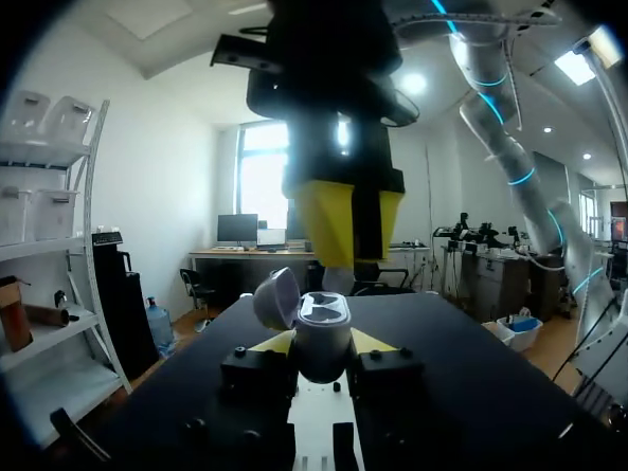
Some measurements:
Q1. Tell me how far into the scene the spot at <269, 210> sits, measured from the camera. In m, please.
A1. 3.13 m

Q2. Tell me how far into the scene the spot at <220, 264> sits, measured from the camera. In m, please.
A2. 2.61 m

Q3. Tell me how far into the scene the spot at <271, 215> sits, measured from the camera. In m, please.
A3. 3.13 m

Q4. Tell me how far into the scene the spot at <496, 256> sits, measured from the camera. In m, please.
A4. 1.32 m

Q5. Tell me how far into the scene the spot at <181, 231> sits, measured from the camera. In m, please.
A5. 2.26 m

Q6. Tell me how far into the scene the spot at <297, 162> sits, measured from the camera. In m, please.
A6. 0.09 m

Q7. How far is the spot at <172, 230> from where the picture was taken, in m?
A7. 2.09 m

